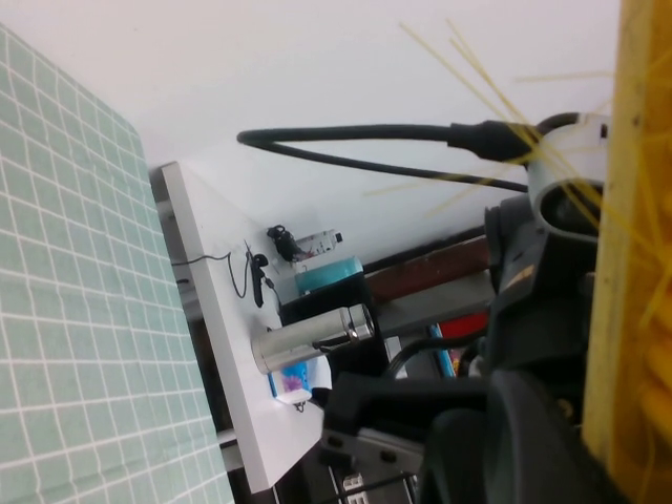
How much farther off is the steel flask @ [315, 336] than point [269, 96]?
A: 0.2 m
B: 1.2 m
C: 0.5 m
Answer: C
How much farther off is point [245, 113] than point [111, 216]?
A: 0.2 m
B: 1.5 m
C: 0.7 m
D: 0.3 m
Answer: D
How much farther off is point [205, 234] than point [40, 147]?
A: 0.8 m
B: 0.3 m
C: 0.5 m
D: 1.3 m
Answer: A
